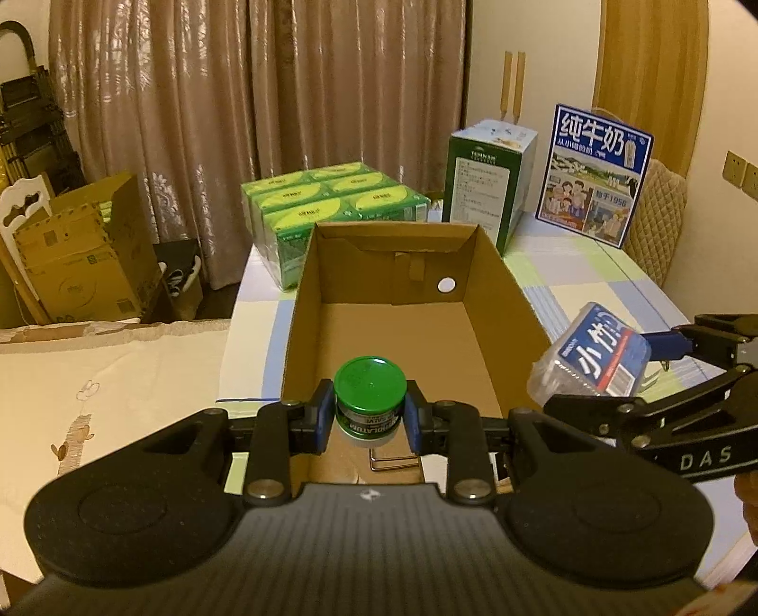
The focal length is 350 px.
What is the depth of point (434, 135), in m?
1.424
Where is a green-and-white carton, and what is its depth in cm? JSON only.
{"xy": [488, 180], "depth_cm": 53.5}
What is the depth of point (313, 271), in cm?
40.3
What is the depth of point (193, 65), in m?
1.048
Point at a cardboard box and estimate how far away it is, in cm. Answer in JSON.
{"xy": [502, 303], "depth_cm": 36.3}
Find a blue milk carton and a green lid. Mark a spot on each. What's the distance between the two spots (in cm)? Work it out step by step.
Blue milk carton: at (597, 176), depth ≈ 60.6 cm
Green lid: at (371, 390), depth ≈ 13.5 cm
Gap across the image ≈ 57.1 cm
Depth gap = 60.6 - 13.5 = 47.1 cm
Distance = √(gap across the image² + depth gap²) = √(57.1² + 47.1²) = 74.0 cm
